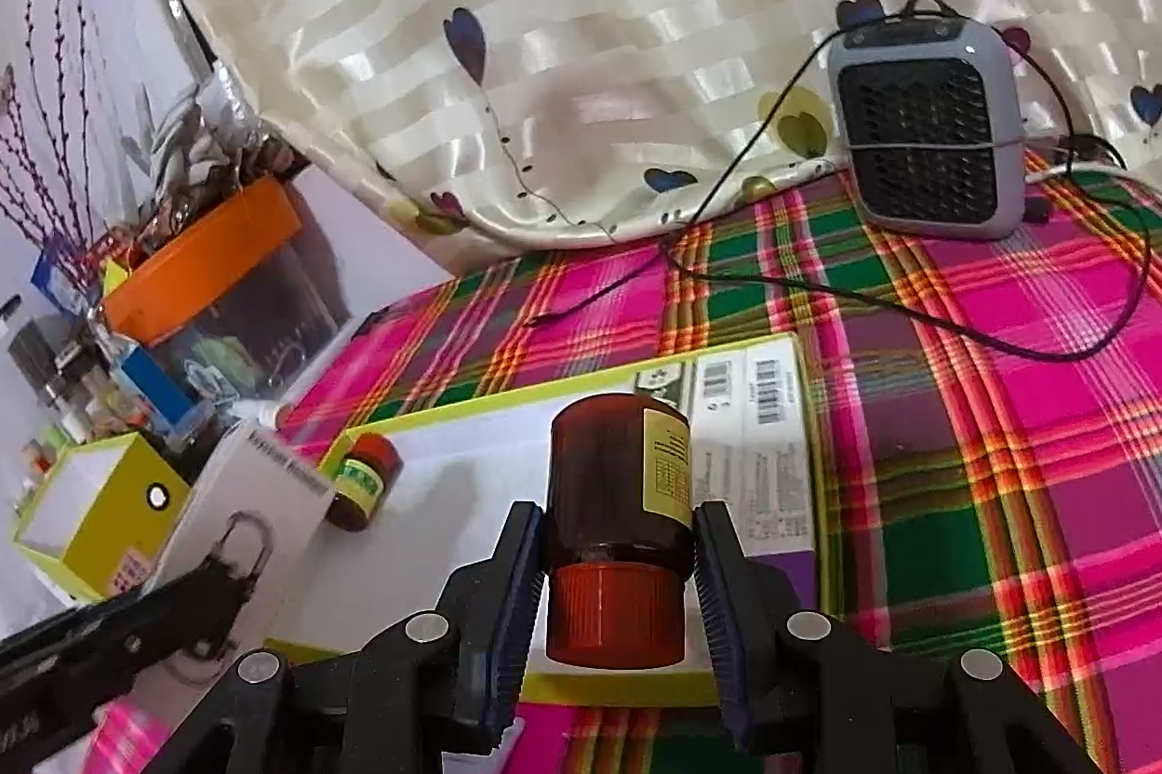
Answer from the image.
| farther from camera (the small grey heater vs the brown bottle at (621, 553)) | the small grey heater |
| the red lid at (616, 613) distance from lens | 9.9 cm |
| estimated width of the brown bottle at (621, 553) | 2.9 cm |
